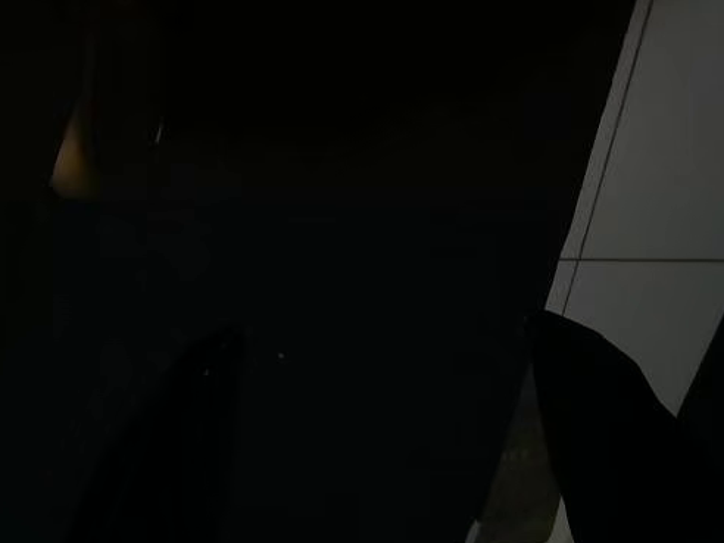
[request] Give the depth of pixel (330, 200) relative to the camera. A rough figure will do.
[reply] approximately 56 cm
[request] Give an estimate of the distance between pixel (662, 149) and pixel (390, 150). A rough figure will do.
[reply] approximately 30 cm
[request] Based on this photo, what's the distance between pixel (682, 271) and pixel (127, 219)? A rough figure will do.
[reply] approximately 61 cm
